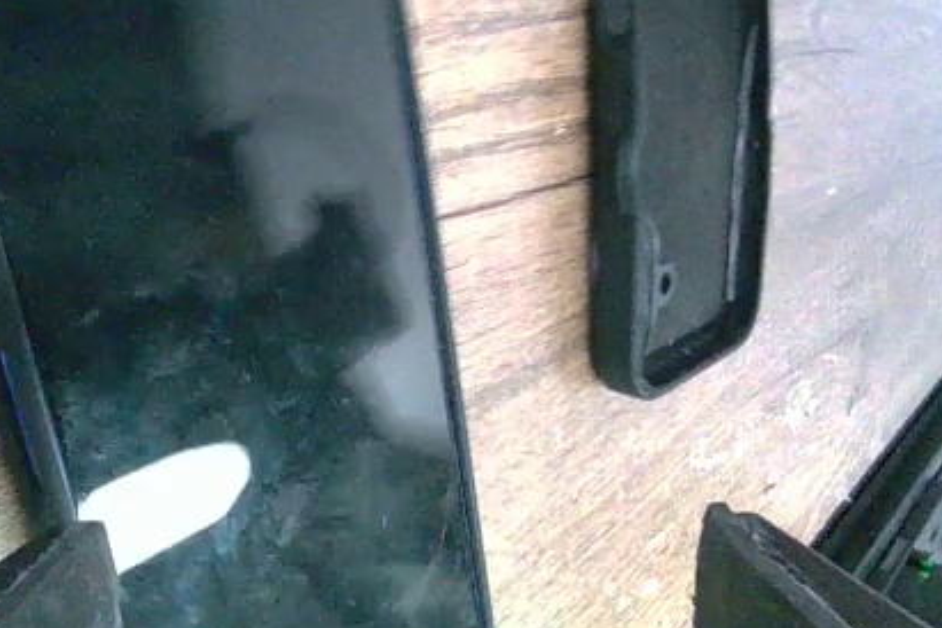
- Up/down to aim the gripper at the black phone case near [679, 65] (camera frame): Up
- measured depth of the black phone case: 9 in
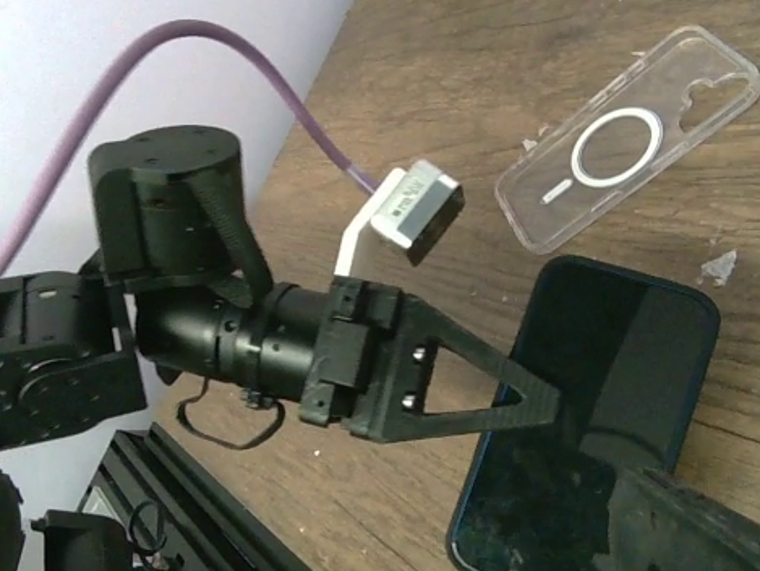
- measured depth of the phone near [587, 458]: 10 in
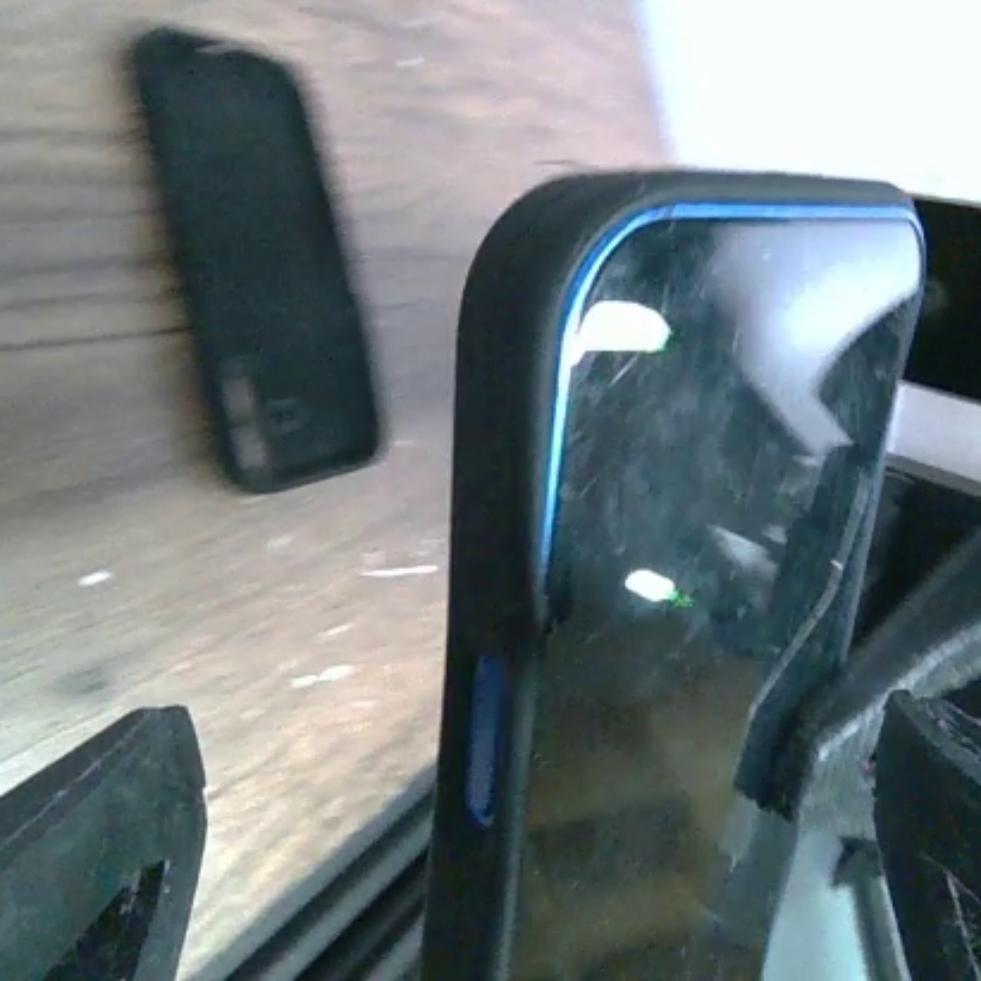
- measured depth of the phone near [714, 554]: 4 in
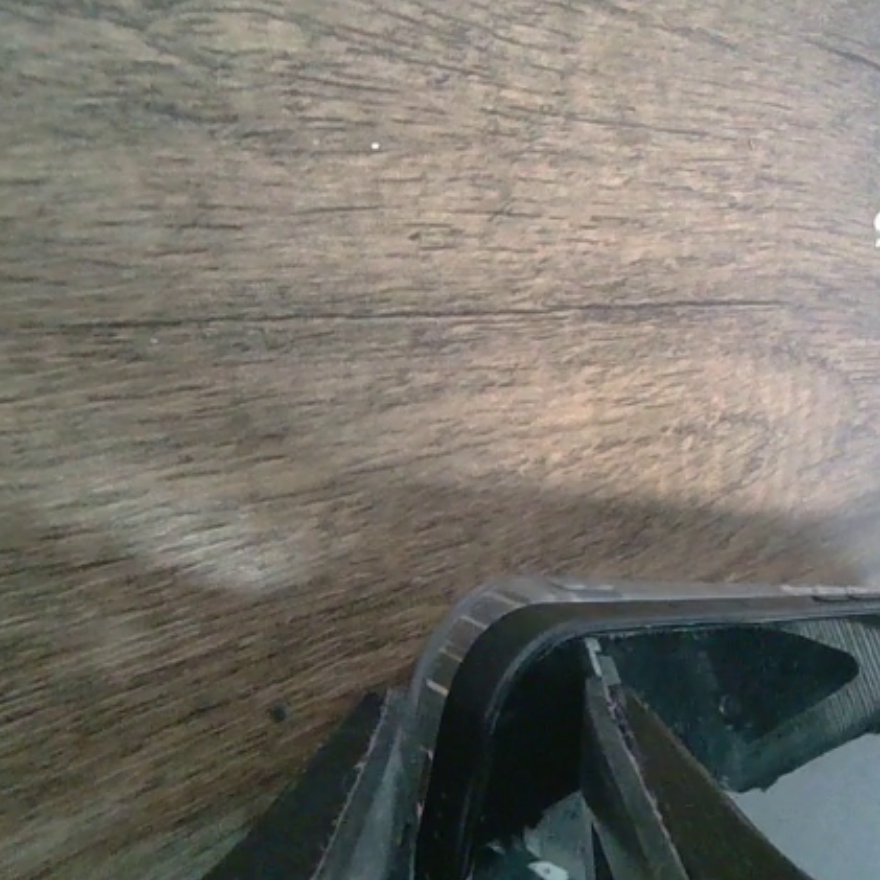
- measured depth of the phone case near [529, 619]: 4 in
